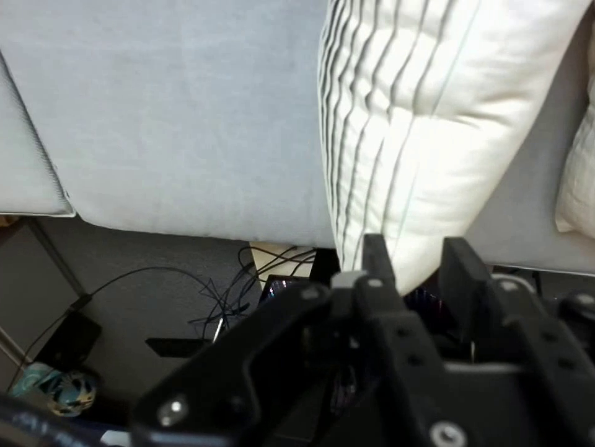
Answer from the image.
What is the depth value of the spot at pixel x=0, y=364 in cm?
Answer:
152.6 cm.
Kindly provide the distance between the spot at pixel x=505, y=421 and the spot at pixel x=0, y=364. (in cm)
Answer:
180.1 cm.
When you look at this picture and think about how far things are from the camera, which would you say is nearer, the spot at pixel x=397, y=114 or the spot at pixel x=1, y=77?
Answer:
The spot at pixel x=397, y=114.
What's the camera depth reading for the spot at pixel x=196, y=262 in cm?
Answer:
157.6 cm.
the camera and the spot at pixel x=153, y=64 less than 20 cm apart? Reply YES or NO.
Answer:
NO.
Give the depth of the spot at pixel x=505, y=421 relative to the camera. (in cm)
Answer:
8.0 cm.
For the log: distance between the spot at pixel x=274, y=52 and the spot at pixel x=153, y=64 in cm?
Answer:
15.4 cm.
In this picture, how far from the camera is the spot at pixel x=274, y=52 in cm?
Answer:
51.6 cm.
